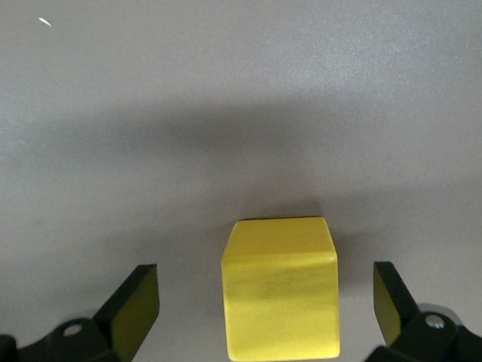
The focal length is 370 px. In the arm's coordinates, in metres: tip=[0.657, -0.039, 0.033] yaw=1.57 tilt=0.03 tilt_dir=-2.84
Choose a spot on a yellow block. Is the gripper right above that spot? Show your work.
Yellow block: pixel (279, 287)
Spot straight below the gripper: (266, 269)
Error right in the image: about 0.006 m
Error up in the image: about -0.005 m
Image right, in the arm's axes = (cos(yaw), sin(yaw)) = (cos(1.57), sin(1.57)) = (0.001, 1.000)
Image up, in the arm's axes = (-sin(yaw), cos(yaw)) = (-1.000, 0.001)
Move = error right * image right + error up * image up = 0.006 * (0.001, 1.000) + (-0.005) * (-1.000, 0.001) = (0.005, 0.006) m
Goal = tip + move = (0.657, -0.039) + (0.005, 0.006) = (0.662, -0.033) m
Length of the move = sqrt(0.005^2 + 0.006^2) = 0.008 m
Lined up (within 0.02 m)? 0.008 < 0.02, so yes
